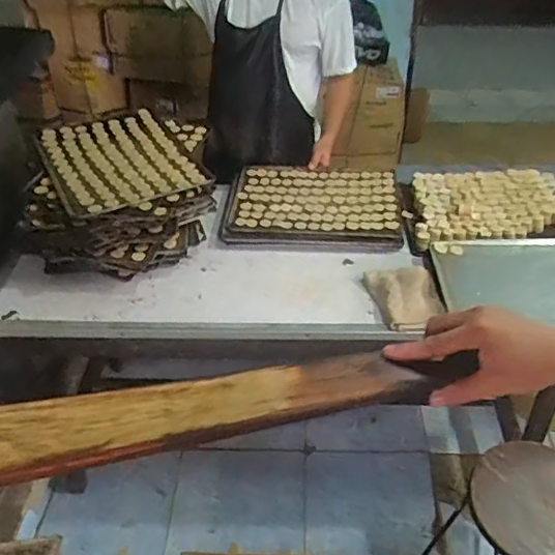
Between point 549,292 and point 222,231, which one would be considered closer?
point 549,292

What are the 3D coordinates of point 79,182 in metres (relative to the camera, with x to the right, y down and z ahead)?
(-0.476, -0.227, 1.398)

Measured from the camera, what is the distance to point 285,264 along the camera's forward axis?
1.515 m

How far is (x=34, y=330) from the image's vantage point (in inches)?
54.00

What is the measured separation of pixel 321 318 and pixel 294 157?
81.2cm

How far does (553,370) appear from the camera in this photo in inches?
21.03

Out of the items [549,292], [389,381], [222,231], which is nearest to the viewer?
[389,381]

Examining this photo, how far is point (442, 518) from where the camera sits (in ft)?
5.834

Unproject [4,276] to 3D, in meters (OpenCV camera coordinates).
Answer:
(-0.708, -0.001, 1.511)

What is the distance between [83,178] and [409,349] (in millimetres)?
1082

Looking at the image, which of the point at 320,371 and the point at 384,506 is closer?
the point at 320,371

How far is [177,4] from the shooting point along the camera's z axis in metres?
1.889

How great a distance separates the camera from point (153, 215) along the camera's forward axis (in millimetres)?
1331

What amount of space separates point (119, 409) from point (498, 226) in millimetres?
1298

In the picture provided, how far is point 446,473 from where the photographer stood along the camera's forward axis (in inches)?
74.05

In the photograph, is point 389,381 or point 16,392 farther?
point 16,392

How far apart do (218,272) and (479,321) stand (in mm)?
989

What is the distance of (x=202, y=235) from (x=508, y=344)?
107.7cm

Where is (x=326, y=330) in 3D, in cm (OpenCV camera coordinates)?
(11.1, 12.1, 132.1)

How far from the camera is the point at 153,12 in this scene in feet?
8.275

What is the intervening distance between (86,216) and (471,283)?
35.59 inches

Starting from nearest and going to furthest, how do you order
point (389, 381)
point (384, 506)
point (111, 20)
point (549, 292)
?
point (389, 381)
point (549, 292)
point (384, 506)
point (111, 20)

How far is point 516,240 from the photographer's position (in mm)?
1508
